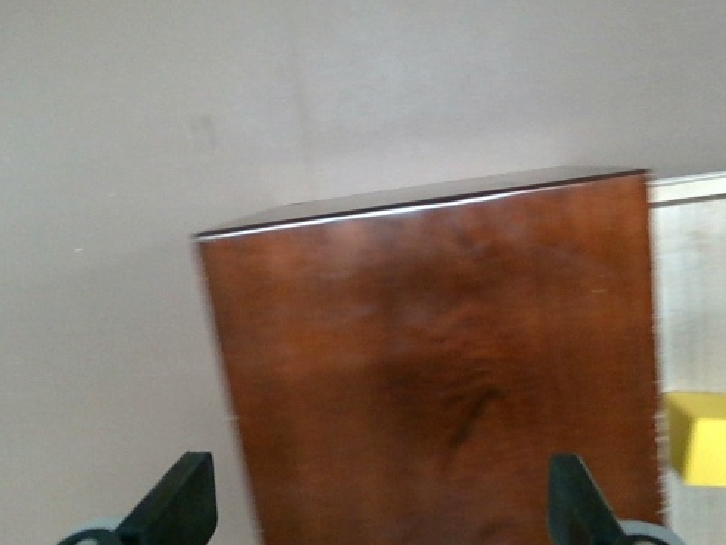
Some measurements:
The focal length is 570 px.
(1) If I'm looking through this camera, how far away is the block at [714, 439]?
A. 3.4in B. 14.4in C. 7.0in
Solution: B
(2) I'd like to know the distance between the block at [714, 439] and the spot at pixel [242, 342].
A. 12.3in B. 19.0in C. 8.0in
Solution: A
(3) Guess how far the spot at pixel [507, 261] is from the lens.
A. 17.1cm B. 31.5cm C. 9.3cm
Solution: B
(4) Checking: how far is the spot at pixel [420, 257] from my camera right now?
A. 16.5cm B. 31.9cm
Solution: B
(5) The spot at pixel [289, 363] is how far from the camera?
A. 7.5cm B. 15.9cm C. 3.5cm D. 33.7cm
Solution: D
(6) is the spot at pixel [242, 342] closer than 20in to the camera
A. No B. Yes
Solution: B
